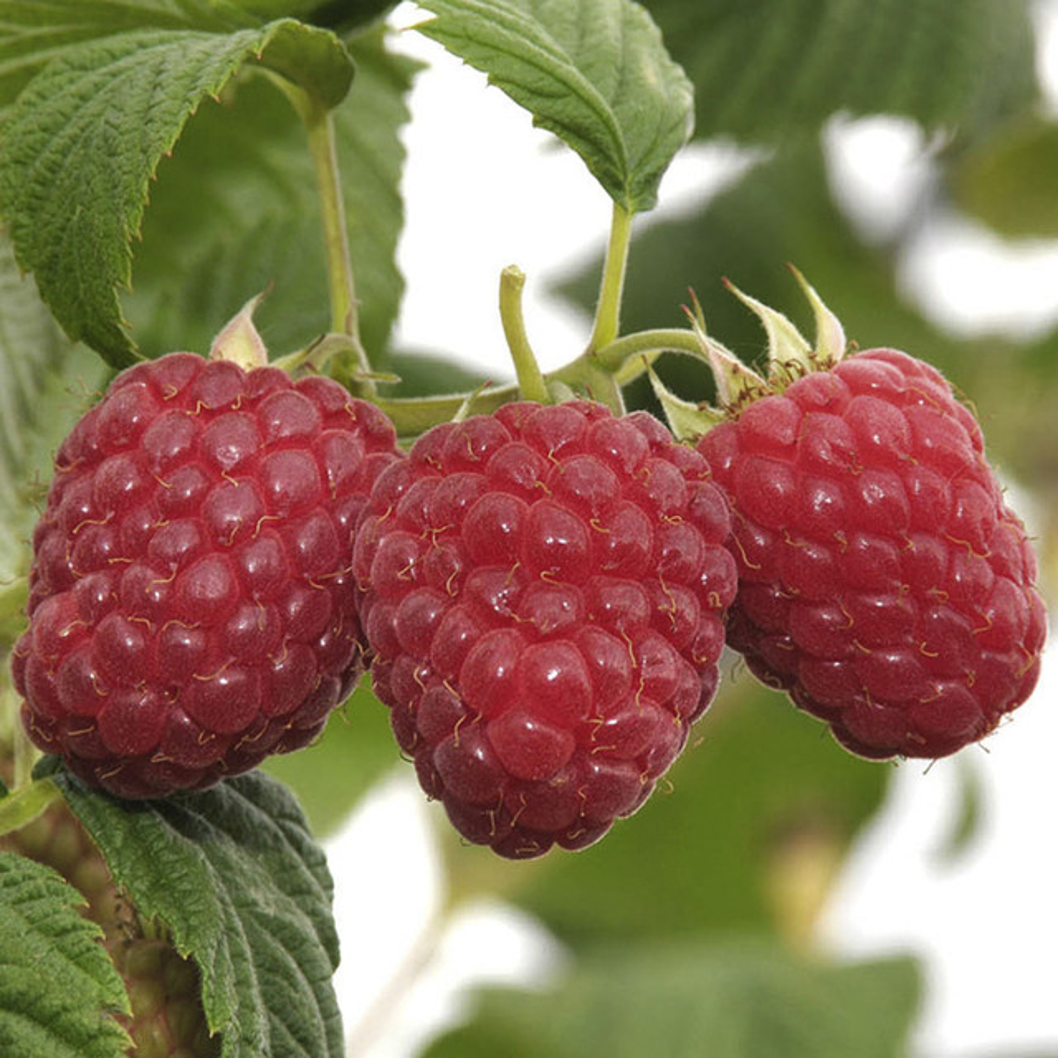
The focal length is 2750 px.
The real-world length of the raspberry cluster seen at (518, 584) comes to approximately 5.7 cm.
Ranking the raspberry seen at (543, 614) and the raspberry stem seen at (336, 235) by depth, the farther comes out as the raspberry stem.
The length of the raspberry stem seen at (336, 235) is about 2.0 cm.
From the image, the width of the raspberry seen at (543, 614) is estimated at 2.0 cm.
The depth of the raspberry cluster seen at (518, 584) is 15.2 cm.
